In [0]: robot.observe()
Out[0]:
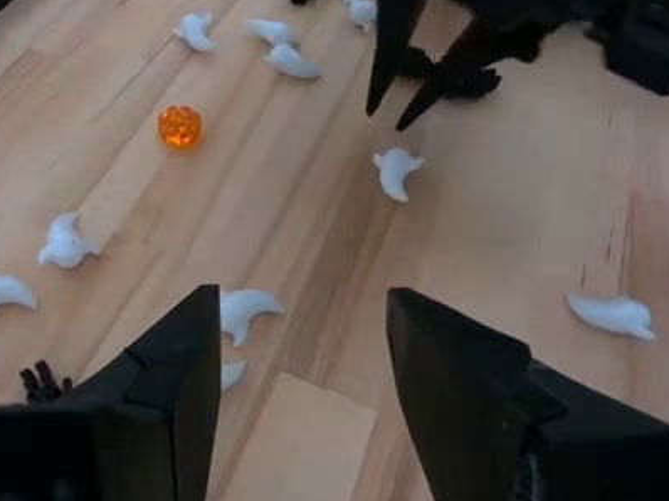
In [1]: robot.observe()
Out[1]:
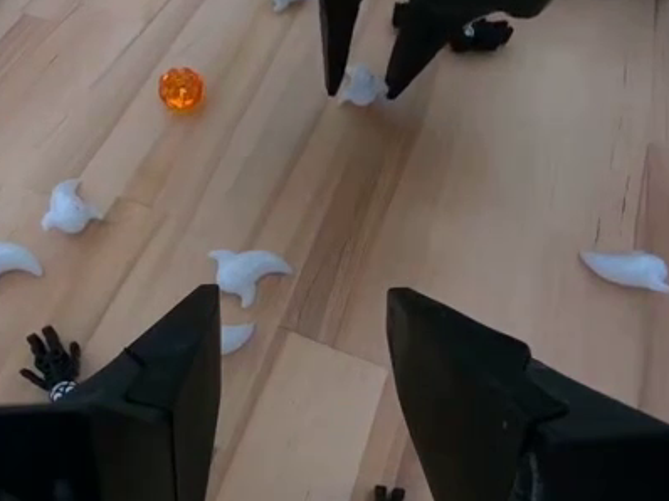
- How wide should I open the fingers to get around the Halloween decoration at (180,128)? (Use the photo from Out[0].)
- 2.2 cm
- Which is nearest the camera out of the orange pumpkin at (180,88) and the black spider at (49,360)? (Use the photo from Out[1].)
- The black spider
